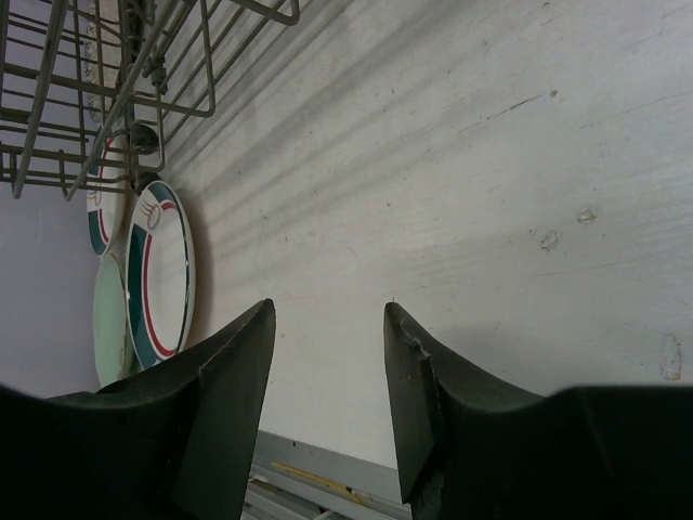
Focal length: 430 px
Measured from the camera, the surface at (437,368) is 0.088 m away.
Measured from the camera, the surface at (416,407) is 0.084 m away.
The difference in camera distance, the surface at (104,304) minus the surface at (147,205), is 0.169 m.
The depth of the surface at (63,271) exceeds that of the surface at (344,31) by 0.474 m.
